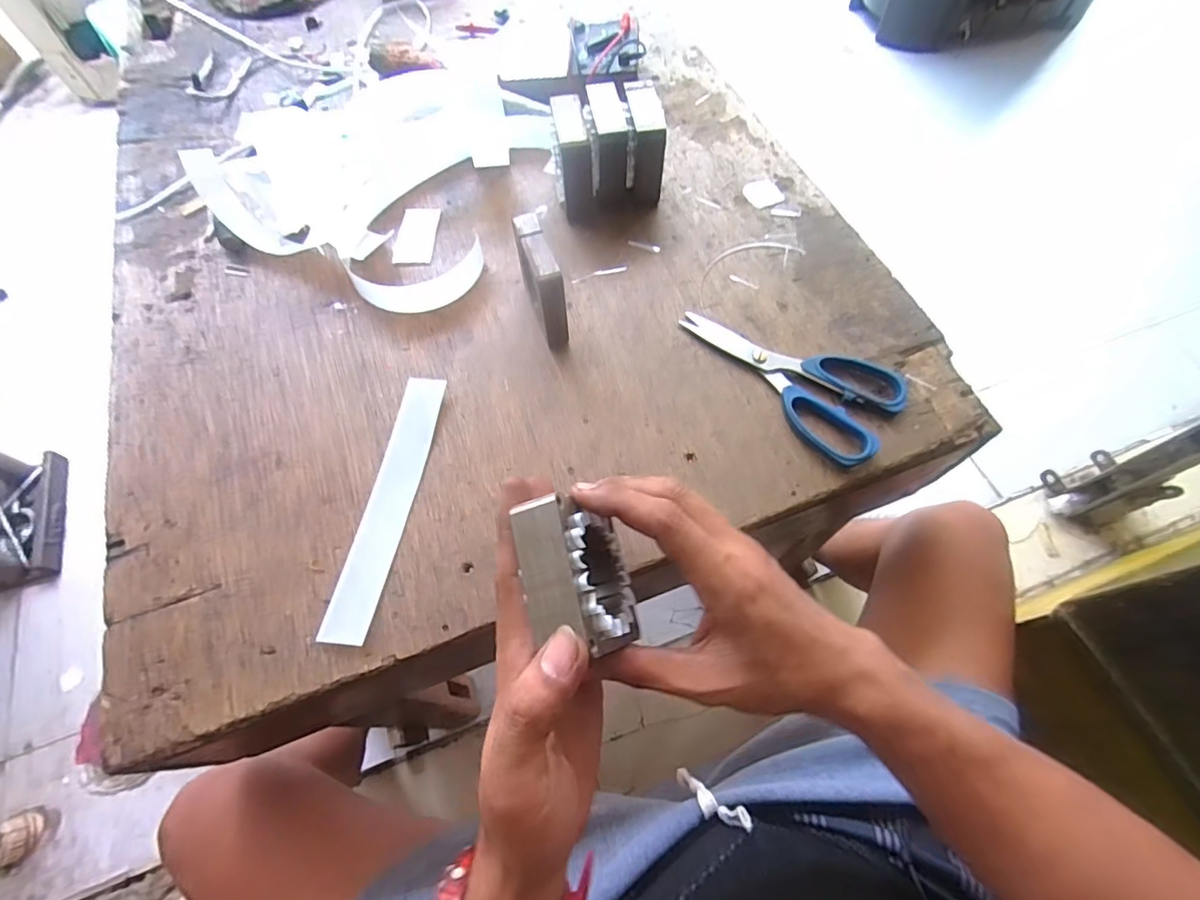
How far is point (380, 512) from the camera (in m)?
0.378
